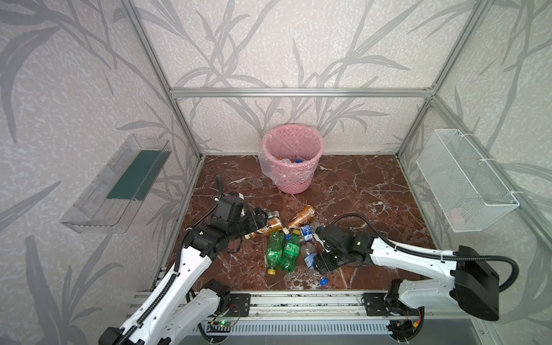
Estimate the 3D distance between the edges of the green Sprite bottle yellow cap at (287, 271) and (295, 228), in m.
0.166
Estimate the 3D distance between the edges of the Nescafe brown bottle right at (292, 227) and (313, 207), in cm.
12.5
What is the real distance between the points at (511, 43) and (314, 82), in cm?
65.3
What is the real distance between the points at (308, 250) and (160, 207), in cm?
67.4
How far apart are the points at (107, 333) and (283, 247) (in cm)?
55.2
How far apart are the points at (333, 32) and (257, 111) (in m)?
0.480
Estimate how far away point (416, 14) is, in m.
0.770
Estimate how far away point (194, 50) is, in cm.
84.8
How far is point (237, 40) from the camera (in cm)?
83.1
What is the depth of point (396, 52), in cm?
86.7
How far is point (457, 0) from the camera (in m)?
0.743
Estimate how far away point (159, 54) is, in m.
0.857
